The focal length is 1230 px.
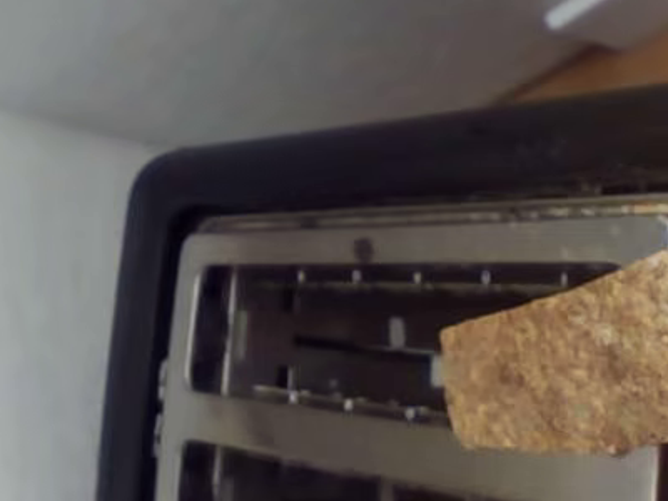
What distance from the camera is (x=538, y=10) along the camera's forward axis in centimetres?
64.9

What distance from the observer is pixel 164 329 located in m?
0.524

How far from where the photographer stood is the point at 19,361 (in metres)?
0.606

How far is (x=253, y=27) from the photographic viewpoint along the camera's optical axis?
629 millimetres

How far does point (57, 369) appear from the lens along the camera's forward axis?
2.029 feet

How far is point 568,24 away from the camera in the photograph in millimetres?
647

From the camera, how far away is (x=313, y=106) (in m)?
0.703

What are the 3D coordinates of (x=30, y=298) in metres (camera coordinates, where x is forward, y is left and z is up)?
(0.626, 0.155, -0.024)

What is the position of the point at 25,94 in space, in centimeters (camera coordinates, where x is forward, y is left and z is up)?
(65.3, 16.3, 8.4)

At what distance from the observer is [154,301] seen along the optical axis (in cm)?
52.7

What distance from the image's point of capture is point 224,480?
498 millimetres
